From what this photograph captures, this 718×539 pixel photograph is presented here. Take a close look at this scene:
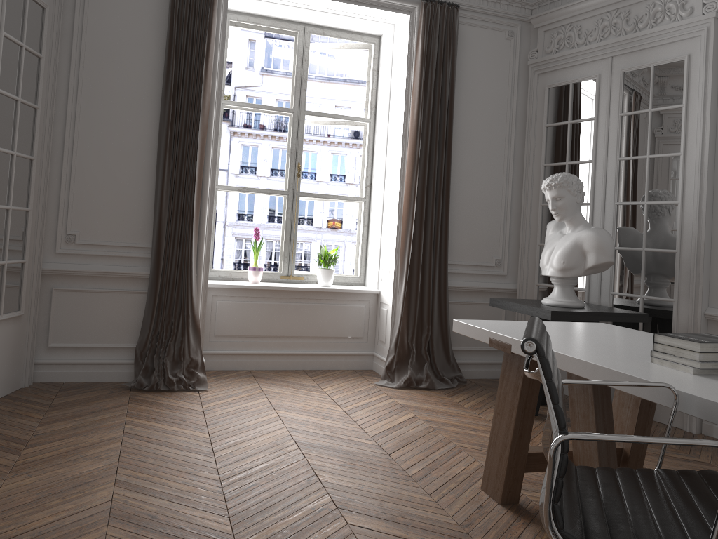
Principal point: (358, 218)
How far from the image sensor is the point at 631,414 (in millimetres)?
2869

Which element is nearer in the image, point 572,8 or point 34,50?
point 34,50

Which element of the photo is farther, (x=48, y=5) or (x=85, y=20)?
(x=85, y=20)

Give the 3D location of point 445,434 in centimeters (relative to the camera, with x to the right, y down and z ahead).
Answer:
(51, 127, 365)

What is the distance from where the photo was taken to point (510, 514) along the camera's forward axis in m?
2.61

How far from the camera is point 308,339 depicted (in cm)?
521

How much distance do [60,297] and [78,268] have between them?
0.24 m

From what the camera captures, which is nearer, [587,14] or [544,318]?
[544,318]

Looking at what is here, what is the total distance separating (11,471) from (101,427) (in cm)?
67

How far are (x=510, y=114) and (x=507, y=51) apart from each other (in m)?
0.55

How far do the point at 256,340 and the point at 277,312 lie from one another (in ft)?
0.90

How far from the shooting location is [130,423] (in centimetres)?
349

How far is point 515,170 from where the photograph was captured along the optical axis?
214 inches

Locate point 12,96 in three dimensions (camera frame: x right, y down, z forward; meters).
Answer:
(-2.07, -0.73, 3.71)

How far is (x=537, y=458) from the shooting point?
2764 millimetres

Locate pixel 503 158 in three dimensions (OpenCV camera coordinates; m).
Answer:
(1.26, -0.53, 5.41)

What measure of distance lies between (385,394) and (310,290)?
111 centimetres

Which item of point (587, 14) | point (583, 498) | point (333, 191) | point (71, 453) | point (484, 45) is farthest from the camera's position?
point (333, 191)

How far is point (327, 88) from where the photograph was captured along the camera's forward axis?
28.1ft

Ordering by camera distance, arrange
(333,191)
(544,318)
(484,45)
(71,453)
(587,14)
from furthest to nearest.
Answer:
1. (333,191)
2. (484,45)
3. (587,14)
4. (544,318)
5. (71,453)

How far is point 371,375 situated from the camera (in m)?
5.15

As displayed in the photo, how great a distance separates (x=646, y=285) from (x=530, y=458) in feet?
7.05

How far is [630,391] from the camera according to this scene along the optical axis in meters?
1.91
